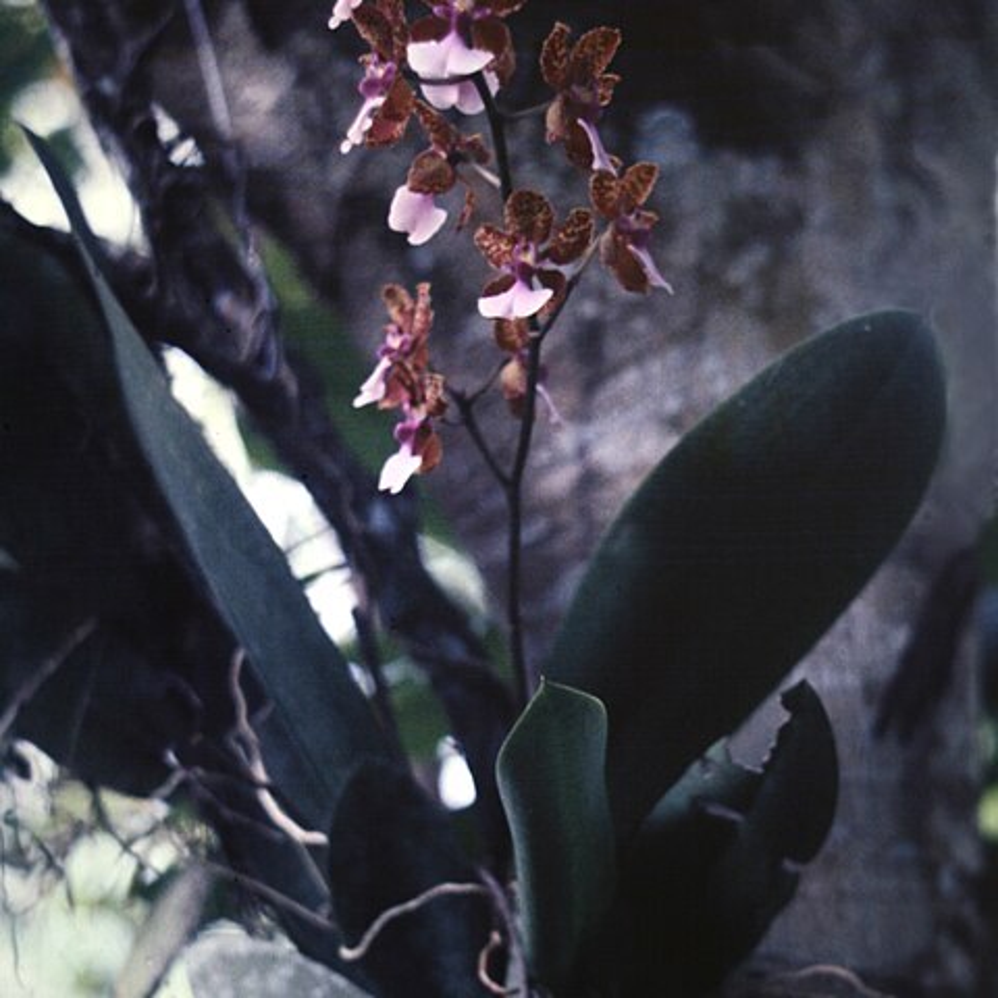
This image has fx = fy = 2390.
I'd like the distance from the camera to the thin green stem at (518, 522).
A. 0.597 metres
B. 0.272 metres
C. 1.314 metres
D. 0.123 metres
A.
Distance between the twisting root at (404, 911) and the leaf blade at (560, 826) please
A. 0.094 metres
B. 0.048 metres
B.
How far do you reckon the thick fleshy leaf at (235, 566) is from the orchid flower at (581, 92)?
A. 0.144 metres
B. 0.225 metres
A.
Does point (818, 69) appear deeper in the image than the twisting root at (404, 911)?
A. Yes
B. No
A.
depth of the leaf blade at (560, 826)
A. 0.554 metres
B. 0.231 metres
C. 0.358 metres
A.
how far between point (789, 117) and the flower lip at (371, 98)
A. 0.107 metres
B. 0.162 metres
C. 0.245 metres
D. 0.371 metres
B.
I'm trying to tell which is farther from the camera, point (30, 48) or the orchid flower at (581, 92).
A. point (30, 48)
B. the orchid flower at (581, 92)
A.
